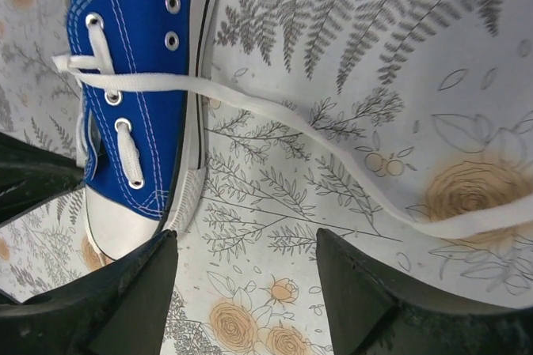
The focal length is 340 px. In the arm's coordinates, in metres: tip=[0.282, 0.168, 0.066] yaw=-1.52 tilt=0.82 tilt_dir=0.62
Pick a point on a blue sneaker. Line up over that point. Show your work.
Blue sneaker: at (134, 37)
Going straight down, the gripper lands at: (298, 205)
Offset right in the image ≈ -0.066 m
Offset up in the image ≈ 0.089 m
Image right, in the arm's axes = (cos(yaw), sin(yaw)) = (cos(-1.52), sin(-1.52)) = (0.051, -0.999)
Image up, in the arm's axes = (-sin(yaw), cos(yaw)) = (0.999, 0.051)
Move = offset right × image right + offset up × image up = -0.066 × (0.051, -0.999) + 0.089 × (0.999, 0.051) = (0.086, 0.070) m
New position = tip + move = (0.282, 0.168) + (0.086, 0.070) = (0.368, 0.238) m
Length of the move = √(0.086² + 0.070²) = 0.111 m
Lined up before moving (within 0.02 m)? 0.111 ≥ 0.02, so no
